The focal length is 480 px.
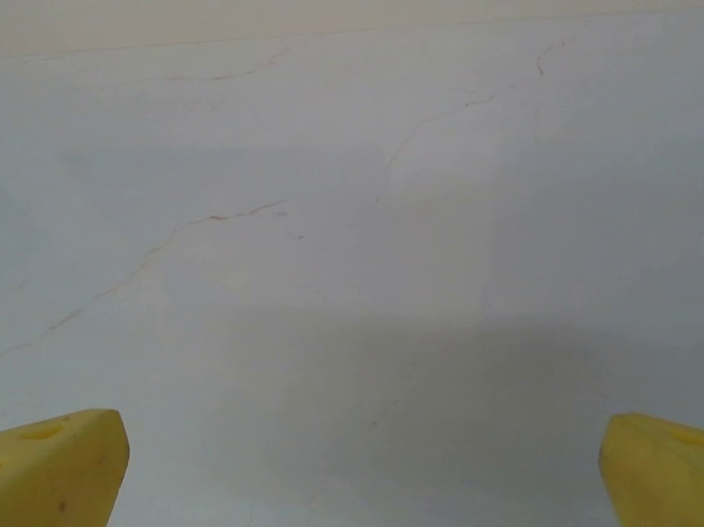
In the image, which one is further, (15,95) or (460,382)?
(15,95)

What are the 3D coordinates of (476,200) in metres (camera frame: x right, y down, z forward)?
(0.072, -0.036, 0.276)

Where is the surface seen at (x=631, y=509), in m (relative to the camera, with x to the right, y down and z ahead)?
(0.050, 0.044, 0.085)

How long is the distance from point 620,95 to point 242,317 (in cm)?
28.3

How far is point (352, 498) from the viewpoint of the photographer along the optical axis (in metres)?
0.187

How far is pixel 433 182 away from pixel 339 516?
19.0cm

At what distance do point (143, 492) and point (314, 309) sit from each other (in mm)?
109

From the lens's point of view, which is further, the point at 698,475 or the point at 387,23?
the point at 387,23

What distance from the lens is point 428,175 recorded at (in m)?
0.295

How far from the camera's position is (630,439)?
0.085 meters

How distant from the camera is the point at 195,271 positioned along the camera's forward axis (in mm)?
274

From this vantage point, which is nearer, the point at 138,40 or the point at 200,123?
the point at 200,123

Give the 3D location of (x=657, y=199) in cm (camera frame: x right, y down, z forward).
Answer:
(16.6, -3.5, 25.8)

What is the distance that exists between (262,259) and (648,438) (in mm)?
219

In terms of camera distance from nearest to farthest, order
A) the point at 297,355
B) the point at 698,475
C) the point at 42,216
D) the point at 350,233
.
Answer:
the point at 698,475 → the point at 297,355 → the point at 350,233 → the point at 42,216

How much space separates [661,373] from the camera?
0.199 metres

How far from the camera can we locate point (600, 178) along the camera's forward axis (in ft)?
0.896

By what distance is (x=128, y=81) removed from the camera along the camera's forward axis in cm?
42.6

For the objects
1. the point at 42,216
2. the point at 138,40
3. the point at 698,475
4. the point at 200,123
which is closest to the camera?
the point at 698,475

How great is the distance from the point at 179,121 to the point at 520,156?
10.03 inches

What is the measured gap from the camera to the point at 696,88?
0.311 meters

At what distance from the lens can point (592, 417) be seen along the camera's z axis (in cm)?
19.2

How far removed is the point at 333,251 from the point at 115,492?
0.608 ft
